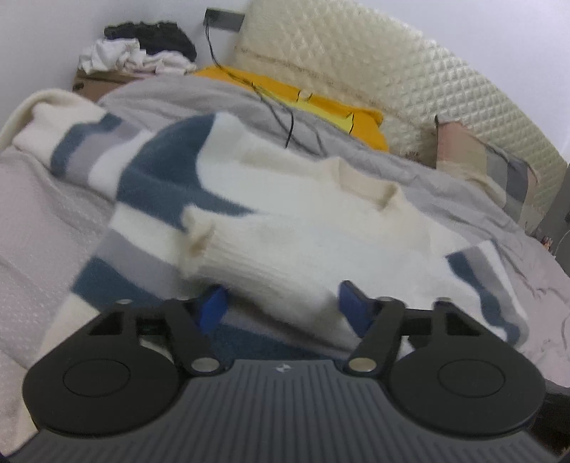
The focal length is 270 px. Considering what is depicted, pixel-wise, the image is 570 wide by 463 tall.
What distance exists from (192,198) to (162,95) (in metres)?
0.390

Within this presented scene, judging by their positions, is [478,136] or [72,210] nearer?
[72,210]

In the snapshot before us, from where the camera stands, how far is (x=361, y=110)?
0.877 meters

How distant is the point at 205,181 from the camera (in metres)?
0.296

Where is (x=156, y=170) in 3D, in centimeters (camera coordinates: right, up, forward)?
(-13.8, 5.6, 26.3)

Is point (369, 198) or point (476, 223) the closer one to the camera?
point (369, 198)

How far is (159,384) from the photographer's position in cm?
4.9

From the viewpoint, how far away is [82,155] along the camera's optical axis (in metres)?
0.215

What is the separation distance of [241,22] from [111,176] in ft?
3.480

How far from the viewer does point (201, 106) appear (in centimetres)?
50.3

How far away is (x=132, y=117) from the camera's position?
15.11 inches

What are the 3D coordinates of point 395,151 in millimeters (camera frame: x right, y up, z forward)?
(460, 295, 1023)

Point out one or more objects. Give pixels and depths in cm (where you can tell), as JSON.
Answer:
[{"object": "large cream sweater", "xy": [314, 228]}, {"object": "plaid pillow", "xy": [499, 171], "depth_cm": 85.1}, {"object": "grey cover", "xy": [445, 192], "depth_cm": 63.1}, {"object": "black cable", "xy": [290, 130]}, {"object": "yellow garment", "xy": [320, 106], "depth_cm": 78.8}, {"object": "quilted cream headboard", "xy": [392, 71], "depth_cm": 86.5}]

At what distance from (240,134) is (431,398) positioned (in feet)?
1.221

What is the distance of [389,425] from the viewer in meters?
0.039

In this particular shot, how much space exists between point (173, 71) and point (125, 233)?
2.591 feet

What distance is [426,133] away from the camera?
964 millimetres

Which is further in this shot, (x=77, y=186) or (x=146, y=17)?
(x=146, y=17)
